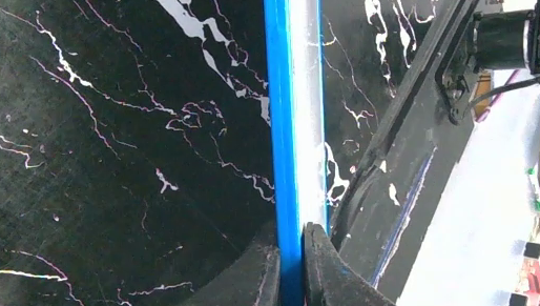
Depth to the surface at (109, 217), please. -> About 21.0 cm
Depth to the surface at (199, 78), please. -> About 24.3 cm
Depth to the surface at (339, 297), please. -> About 8.3 cm
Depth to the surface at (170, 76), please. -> About 23.1 cm
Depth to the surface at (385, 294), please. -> About 40.5 cm
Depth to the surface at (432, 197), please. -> About 46.9 cm
